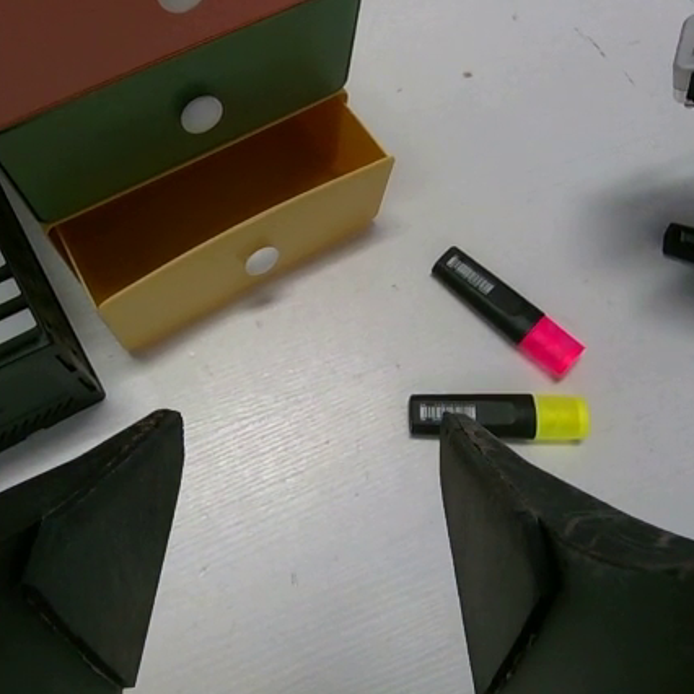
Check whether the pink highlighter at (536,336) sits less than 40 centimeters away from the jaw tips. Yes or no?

Yes.

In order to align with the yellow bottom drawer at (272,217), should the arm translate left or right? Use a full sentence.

The yellow bottom drawer at (272,217) lies to the gripper's left.

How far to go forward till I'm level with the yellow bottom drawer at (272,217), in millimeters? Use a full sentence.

Counting only the direction the gripper points, the yellow bottom drawer at (272,217) is ahead of the jaw tips by 193 millimeters.

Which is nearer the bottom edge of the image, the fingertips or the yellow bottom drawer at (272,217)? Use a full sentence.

The fingertips are closer to the bottom edge than the yellow bottom drawer at (272,217).

